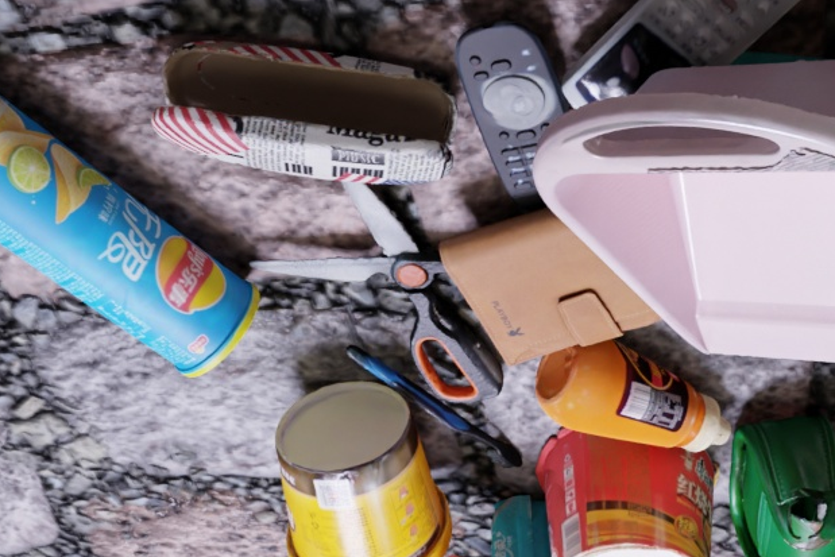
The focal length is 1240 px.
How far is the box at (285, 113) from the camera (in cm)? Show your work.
Edge pixels: (154, 111), (451, 157)
Real span across the view ≈ 16.4 cm
Span in pixels = √((451 - 154)² + (157 - 111)²) = 301 px
Distance = focal length × real span / span in pixels = 1240 × 16.4 / 301 = 67.6 cm
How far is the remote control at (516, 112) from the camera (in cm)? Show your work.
Edge pixels: (472, 30), (535, 198)
Real span across the view ≈ 10.1 cm
Span in pixels = √((535 - 472)² + (198 - 30)²) = 179 px
Distance = focal length × real span / span in pixels = 1240 × 10.1 / 179 = 70.0 cm
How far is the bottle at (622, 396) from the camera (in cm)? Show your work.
Edge pixels: (535, 391), (732, 426)
Real span across the view ≈ 13.6 cm
Span in pixels = √((732 - 535)² + (426 - 391)²) = 200 px
Distance = focal length × real span / span in pixels = 1240 × 13.6 / 200 = 84.3 cm
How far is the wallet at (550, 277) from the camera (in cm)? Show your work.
Edge pixels: (440, 244), (660, 319)
Real span across the view ≈ 14.1 cm
Span in pixels = √((660 - 440)² + (319 - 244)²) = 232 px
Distance = focal length × real span / span in pixels = 1240 × 14.1 / 232 = 75.4 cm
